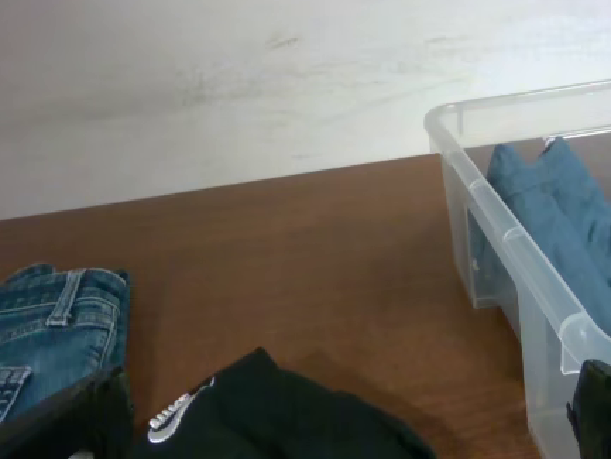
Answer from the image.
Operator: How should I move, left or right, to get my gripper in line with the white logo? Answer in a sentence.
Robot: With the gripper as reference, the white logo sits to the left.
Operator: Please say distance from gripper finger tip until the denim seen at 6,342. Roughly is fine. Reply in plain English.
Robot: Distance from the fingertips to the denim seen at 6,342: 35 cm.
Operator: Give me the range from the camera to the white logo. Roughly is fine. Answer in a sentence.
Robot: From where the picture was taken, the white logo is about 23 cm away.
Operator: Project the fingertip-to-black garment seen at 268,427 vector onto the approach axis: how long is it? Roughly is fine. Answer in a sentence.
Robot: Counting only the direction the gripper points, the black garment seen at 268,427 is ahead of the jaw tips by 10 cm.
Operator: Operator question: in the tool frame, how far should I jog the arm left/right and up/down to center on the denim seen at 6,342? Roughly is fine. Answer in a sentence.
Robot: To line the gripper up with the denim seen at 6,342 in its own frame, it should move 26 cm left and 15 cm down.
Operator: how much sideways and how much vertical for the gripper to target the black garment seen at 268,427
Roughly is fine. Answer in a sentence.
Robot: Aligning the claw with the black garment seen at 268,427 in the gripper frame takes 5 cm left and 13 cm down.
